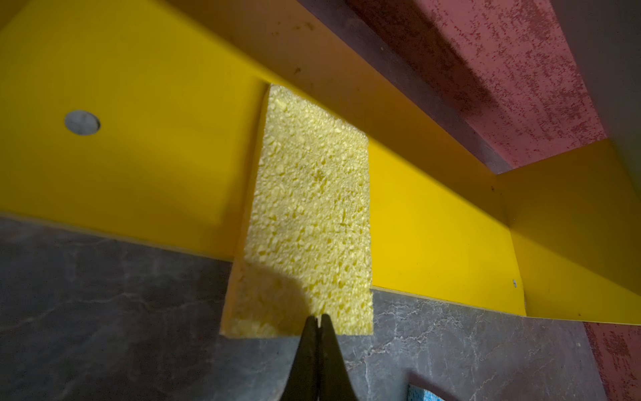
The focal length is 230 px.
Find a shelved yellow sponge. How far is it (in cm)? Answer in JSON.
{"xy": [308, 215], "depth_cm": 11.8}
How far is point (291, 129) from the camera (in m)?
0.127
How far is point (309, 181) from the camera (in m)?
0.124
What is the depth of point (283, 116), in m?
0.127
